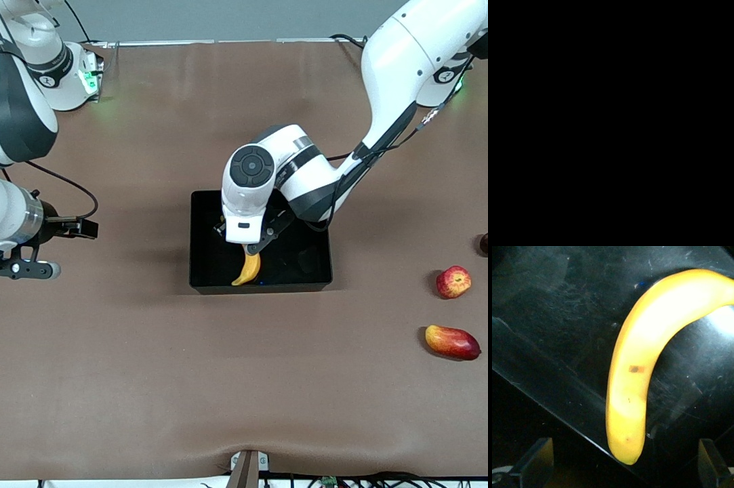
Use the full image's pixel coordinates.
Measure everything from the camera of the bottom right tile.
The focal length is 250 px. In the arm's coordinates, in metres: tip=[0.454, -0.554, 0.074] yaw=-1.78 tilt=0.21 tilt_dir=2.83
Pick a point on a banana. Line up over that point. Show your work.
Banana: pixel (646, 378)
Where the gripper would land: (629, 424)
Error right in the image ≈ 0.014 m
Error up in the image ≈ 0.040 m
Image right, in the arm's axes = (cos(yaw), sin(yaw)) = (cos(-1.78), sin(-1.78)) = (-0.208, -0.978)
Image up, in the arm's axes = (-sin(yaw), cos(yaw)) = (0.978, -0.208)
Move = error right * image right + error up * image up = 0.014 * (-0.208, -0.978) + 0.040 * (0.978, -0.208) = (0.036, -0.022) m
Target = tip + move = (0.454, -0.554) + (0.036, -0.022) = (0.490, -0.576) m
Distance to move = sqrt(0.036^2 + (-0.022)^2) = 0.042 m
Lined up before moving (within 0.02 m)? 0.042 >= 0.02, so no
